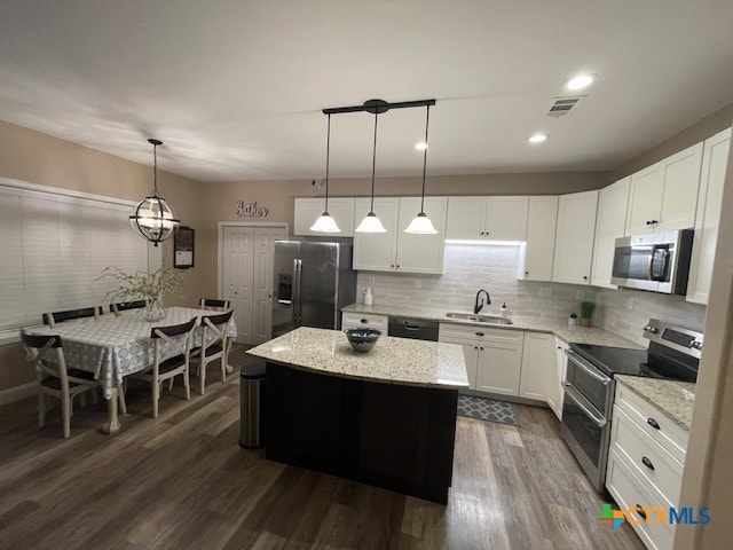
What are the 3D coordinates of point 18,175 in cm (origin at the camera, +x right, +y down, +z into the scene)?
(-341, -97, 291)

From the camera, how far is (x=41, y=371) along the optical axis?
2.52 metres

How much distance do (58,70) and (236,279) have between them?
11.2ft

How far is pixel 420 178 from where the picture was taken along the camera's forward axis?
405 centimetres

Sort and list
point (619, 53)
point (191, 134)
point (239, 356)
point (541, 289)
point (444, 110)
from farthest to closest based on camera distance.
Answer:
1. point (239, 356)
2. point (541, 289)
3. point (191, 134)
4. point (444, 110)
5. point (619, 53)

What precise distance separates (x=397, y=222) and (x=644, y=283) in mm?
2504

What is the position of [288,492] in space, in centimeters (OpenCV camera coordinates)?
(-54, 149, 203)

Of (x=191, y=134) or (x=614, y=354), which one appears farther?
(x=191, y=134)

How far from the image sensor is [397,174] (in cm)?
405

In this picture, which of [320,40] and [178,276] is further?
[178,276]

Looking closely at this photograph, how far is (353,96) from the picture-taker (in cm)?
207

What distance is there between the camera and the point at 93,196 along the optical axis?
3516mm

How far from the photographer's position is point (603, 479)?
208 cm

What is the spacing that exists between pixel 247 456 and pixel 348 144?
116 inches

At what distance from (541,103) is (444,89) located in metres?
0.71

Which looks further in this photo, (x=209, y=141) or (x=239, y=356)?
(x=239, y=356)

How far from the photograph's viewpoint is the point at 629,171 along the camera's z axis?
122 inches

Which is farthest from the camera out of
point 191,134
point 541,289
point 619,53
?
point 541,289

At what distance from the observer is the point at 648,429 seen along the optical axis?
1658mm

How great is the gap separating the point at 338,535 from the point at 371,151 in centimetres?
318

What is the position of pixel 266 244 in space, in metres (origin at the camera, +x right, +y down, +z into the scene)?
(-1.64, -0.50, 4.86)

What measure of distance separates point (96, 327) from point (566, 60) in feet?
14.1

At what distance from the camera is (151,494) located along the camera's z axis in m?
1.97
